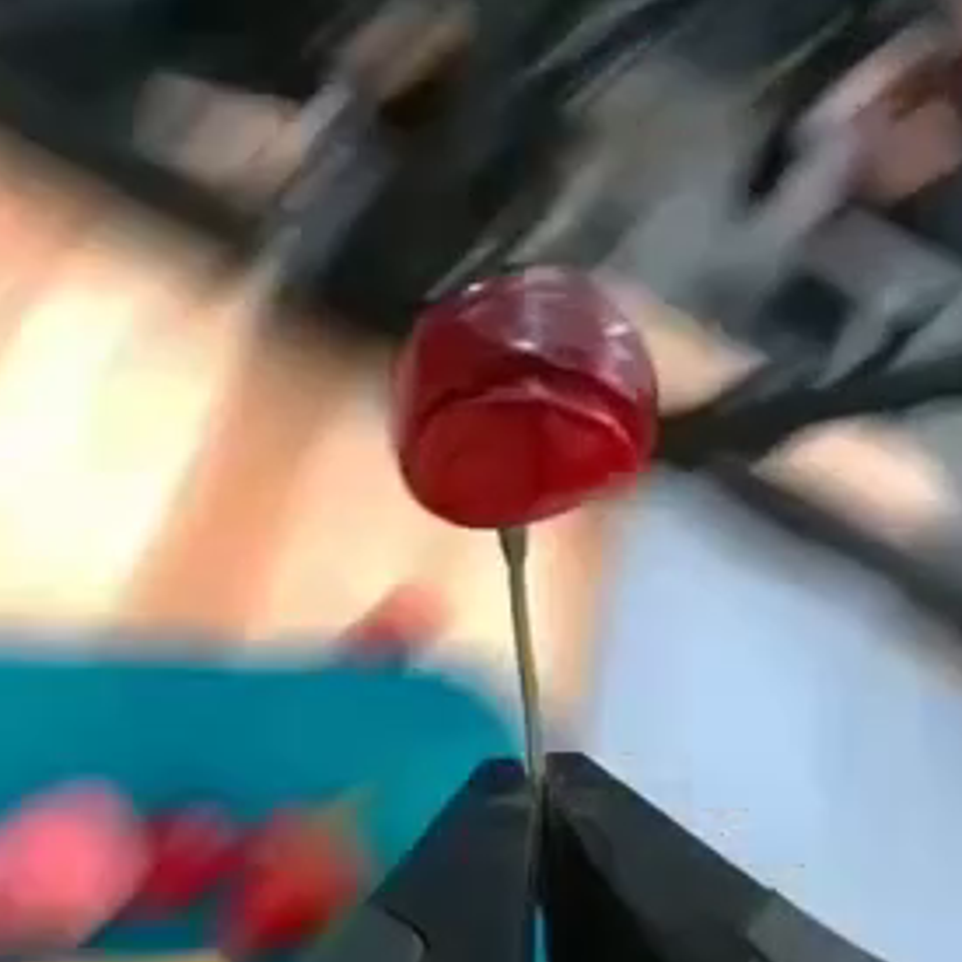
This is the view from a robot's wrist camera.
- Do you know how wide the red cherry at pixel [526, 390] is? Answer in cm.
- 2.3 centimetres
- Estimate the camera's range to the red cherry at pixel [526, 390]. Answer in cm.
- 9.2 centimetres
